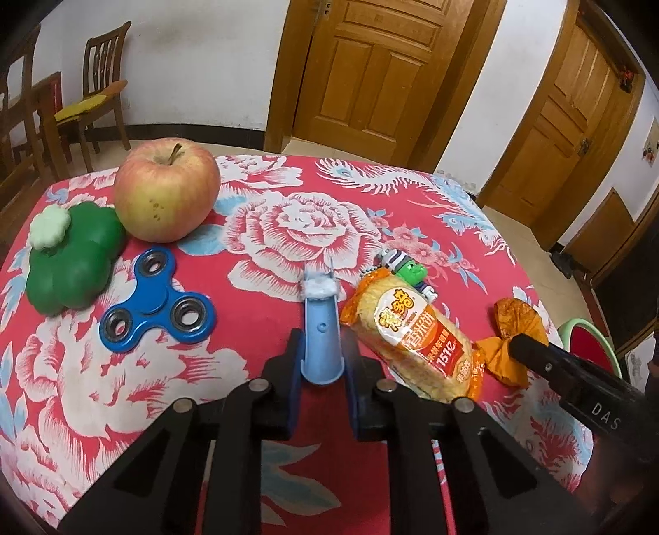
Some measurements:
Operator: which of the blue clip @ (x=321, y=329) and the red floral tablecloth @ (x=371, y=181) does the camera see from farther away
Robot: The red floral tablecloth sits farther back.
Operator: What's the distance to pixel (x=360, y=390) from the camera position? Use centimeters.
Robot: Looks like 7.9 cm.
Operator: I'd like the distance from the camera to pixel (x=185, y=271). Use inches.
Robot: Roughly 5.5 in from the viewpoint.
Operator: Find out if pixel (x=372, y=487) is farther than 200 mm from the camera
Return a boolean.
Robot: False
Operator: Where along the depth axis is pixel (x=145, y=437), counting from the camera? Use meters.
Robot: Approximately 0.047 m.
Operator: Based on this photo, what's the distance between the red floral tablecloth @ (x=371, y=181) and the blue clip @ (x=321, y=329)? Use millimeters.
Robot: Estimated: 182 mm.
